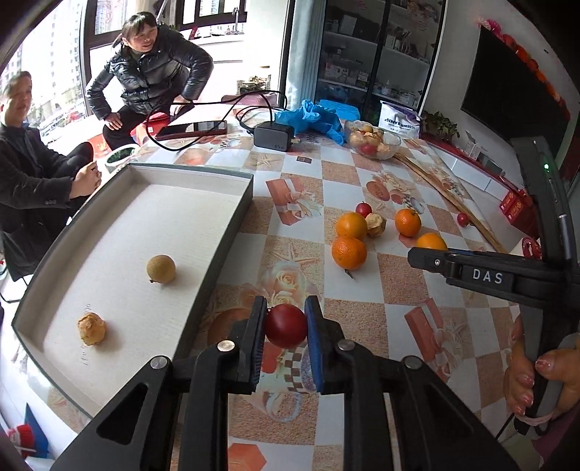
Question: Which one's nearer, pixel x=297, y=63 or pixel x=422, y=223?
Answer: Pixel x=422, y=223, by the look of it.

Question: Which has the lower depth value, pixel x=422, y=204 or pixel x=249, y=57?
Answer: Pixel x=422, y=204 is nearer the lens.

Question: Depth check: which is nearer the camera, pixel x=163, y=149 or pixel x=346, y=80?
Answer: It's pixel x=163, y=149.

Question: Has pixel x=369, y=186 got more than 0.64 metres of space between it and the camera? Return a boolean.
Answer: False

